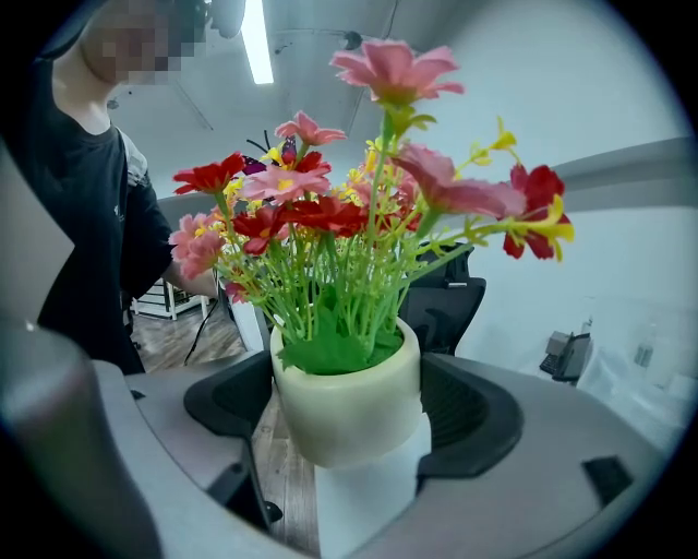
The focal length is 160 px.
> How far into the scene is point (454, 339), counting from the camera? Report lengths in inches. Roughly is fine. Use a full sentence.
Along the camera's viewing axis, point (454, 339) is 29 inches out.
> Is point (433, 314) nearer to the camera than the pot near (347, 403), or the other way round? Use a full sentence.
For the pot near (347, 403) versus point (433, 314), closer to the camera is the pot near (347, 403).
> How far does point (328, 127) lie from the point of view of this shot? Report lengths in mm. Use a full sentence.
Point (328, 127) sits 2150 millimeters from the camera.
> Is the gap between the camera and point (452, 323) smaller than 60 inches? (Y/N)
Y
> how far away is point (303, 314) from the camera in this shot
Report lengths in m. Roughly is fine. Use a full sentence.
Point (303, 314) has a depth from the camera of 0.09 meters.
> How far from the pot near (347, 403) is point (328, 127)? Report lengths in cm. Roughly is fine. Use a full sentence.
The distance from point (328, 127) to the pot near (347, 403) is 325 centimeters.
